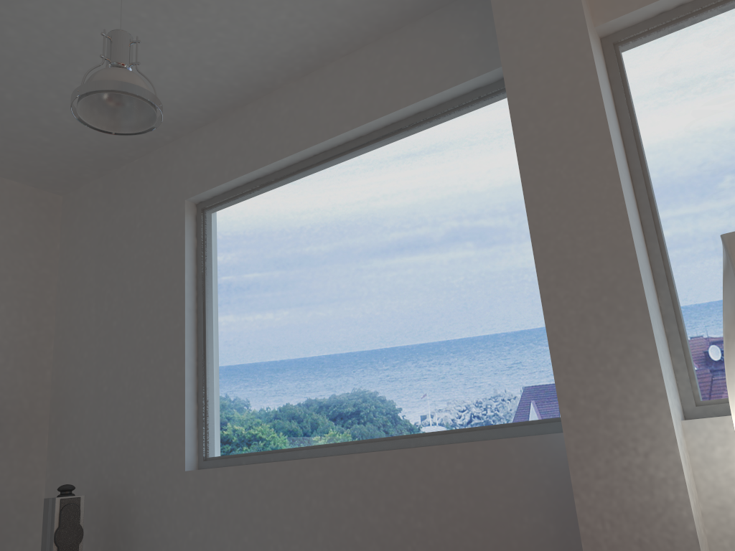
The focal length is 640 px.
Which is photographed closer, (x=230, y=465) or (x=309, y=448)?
(x=309, y=448)

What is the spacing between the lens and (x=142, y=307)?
443 cm

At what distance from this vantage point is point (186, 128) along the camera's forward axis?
14.6 feet

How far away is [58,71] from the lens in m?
3.74

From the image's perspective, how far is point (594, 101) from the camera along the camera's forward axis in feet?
8.82

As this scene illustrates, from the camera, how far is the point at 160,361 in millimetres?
4211

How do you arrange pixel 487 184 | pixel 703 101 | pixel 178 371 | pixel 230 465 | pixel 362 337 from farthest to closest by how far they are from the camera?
pixel 178 371 > pixel 230 465 > pixel 362 337 > pixel 487 184 > pixel 703 101

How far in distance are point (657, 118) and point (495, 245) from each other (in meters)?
0.92

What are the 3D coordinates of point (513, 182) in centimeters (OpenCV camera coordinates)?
(73, -47, 319)

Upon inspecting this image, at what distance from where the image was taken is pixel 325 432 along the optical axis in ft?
11.6

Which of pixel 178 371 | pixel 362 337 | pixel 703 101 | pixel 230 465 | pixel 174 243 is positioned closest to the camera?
pixel 703 101

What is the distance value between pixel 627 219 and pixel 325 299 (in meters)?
1.78

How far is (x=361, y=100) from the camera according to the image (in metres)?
3.68

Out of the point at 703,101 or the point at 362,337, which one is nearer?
the point at 703,101

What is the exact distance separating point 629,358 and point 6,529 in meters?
4.23

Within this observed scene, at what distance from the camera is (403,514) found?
9.91 feet

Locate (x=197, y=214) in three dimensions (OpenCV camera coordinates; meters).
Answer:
(-1.19, -0.42, 4.46)

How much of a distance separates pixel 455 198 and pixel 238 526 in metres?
2.18

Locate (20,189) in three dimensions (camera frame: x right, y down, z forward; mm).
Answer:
(-2737, -682, 5020)

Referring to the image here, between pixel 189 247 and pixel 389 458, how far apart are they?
209 cm

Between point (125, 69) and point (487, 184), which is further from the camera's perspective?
point (487, 184)

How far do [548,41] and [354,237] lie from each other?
1468 millimetres

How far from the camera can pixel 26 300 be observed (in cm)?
486
